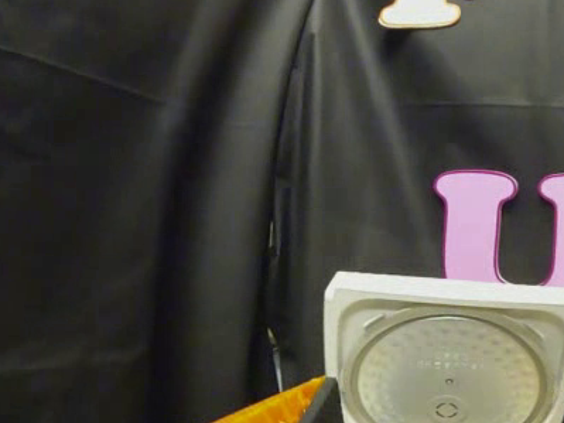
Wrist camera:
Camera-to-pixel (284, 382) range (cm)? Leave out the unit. 83.6
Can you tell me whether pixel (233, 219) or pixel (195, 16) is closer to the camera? pixel (195, 16)
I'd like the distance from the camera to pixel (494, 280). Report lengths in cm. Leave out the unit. 68.3
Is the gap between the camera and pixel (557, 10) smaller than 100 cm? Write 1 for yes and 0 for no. 1
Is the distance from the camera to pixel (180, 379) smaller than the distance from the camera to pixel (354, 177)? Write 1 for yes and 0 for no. 1
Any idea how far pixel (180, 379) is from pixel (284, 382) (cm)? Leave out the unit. 24.3
